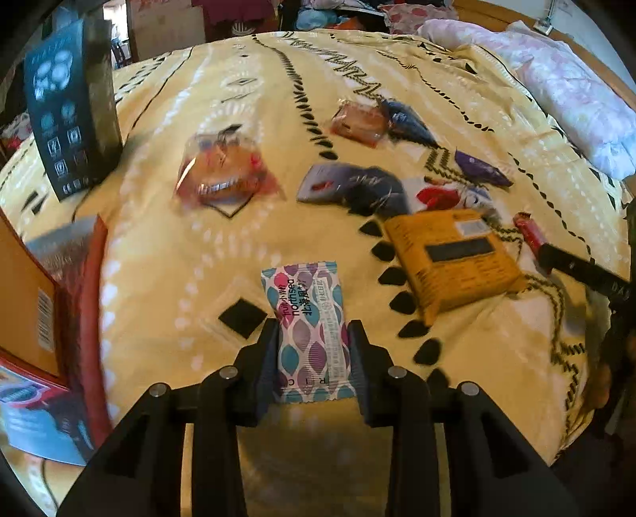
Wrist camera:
Pixel <264, 330> and the orange packet at <451, 258>: which is further from the camera?
Answer:
The orange packet at <451, 258>.
How much is the distance from the orange packet at <451, 258> to the yellow patterned bedspread at <167, 254>? I need it in inches. Say it as you would aloud.
Answer:
Seven inches.
Find the distance between pixel <297, 78> and the camera. I need it in inches. Say it as you would aloud.
Answer:
Thirteen inches.
Tell me if pixel <476, 131> is farther away than the yellow patterned bedspread at <167, 254>.
Answer:
Yes.
Check whether the distance from the camera to pixel <407, 247> is below 9 inches.
Answer:
Yes.
Give me the depth of pixel <379, 354>. I need it in inches. Say it as you would aloud.
Answer:
Four inches.
Pixel <254, 261> is how far from the camera? I need it in inches. Say it as you would aloud.
Answer:
Five inches.
Let me know the depth of pixel <196, 222>. I need it in inches. Say it as you would aloud.
Answer:
Six inches.
